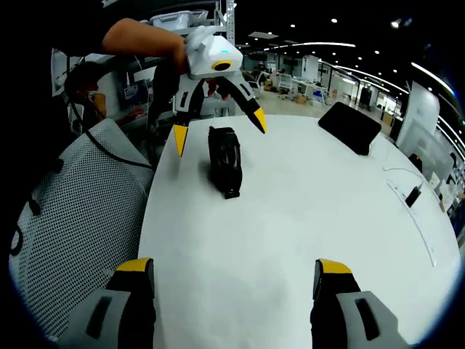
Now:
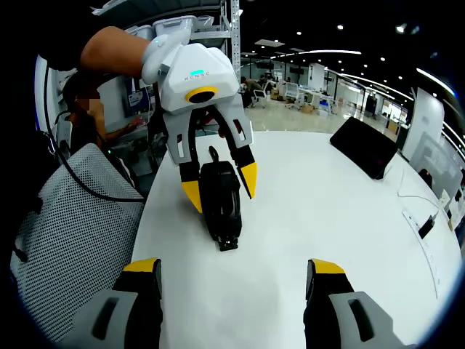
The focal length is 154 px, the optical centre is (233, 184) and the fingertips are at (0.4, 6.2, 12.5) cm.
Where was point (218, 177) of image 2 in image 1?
[223, 135]
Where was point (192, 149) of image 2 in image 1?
[194, 111]
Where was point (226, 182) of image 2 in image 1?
[229, 139]
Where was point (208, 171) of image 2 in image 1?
[216, 131]
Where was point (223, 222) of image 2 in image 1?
[228, 172]
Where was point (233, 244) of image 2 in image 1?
[236, 192]
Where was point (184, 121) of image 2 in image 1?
[193, 84]
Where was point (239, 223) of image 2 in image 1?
[240, 175]
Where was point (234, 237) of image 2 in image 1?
[237, 186]
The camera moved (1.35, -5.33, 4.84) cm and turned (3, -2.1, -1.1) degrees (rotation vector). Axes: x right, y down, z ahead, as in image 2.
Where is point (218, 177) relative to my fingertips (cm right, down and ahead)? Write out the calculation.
Same point in image 1: (223, 135)
Lens distortion: too large to triangulate
Depth by eye ~ 16.9 cm
Right of the camera = (x - centre x) * depth / focal length = (218 - 233) * 16.9 / 154 = -1.6 cm
Down from the camera = (y - centre y) * depth / focal length = (177 - 184) * 16.9 / 154 = -0.8 cm
From the fingertips = (right, down, depth) - fingertips = (-1.6, -0.8, 16.9) - (0.4, 6.2, 12.5) = (-2.0, -7.0, 4.4) cm
If I closed now, would that point be between the fingertips? no
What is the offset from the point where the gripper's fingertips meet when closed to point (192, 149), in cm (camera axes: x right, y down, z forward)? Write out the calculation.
Same point in image 1: (194, 111)
Lens distortion: too large to triangulate
Depth by eye ~ 17.6 cm
Right of the camera ~ -5.0 cm
Down from the camera ~ -4.2 cm
From the fingertips = (right, down, depth) - fingertips = (-5.0, -4.2, 17.6) - (0.4, 6.2, 12.5) = (-5.4, -10.4, 5.1) cm
If I closed now, would that point be between the fingertips? no
